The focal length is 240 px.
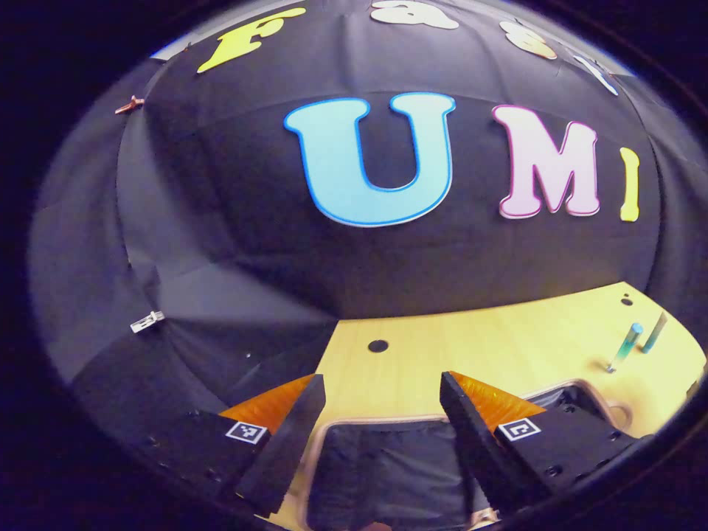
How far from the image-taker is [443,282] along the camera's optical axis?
22.44 inches

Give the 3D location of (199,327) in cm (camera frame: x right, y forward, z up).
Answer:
(-40.5, 49.7, -17.6)

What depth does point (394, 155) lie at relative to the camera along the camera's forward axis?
41.7 cm

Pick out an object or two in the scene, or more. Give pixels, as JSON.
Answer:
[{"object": "suitcase", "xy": [380, 472]}]

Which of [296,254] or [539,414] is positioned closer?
[539,414]

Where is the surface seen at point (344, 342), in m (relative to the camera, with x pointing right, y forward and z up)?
(-0.031, 0.616, -0.239)

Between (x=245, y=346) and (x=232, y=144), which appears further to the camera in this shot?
(x=245, y=346)

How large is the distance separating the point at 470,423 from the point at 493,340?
0.517 meters

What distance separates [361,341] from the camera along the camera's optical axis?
0.606 meters

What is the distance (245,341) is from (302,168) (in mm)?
524

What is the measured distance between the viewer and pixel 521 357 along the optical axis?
39.4cm

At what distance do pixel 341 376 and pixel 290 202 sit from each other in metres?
0.454

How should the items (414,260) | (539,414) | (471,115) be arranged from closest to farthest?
(539,414) < (471,115) < (414,260)

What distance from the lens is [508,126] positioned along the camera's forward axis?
338 mm

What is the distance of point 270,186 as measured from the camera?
0.466 meters

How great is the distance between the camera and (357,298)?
636 mm

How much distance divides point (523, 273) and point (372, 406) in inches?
20.94

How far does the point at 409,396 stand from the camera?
39.0 cm
